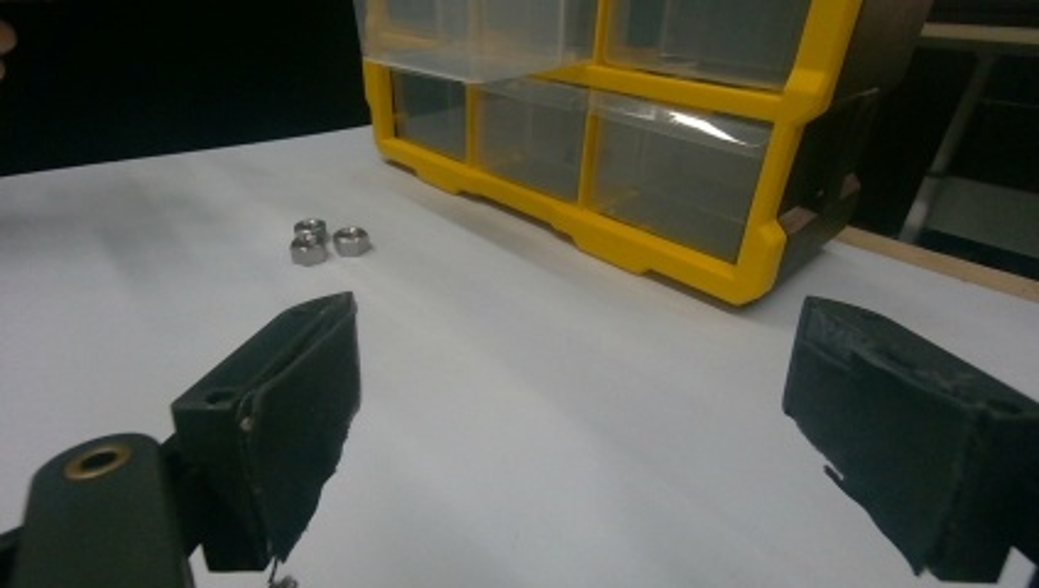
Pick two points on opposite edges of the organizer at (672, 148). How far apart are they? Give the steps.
True size ~ 38.8 cm
Opposite edges: (383, 151), (856, 151)
Apparent size = 856 - 383 = 473 px
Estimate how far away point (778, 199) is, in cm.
27.5
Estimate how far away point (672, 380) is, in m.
0.254
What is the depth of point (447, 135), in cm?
46.0
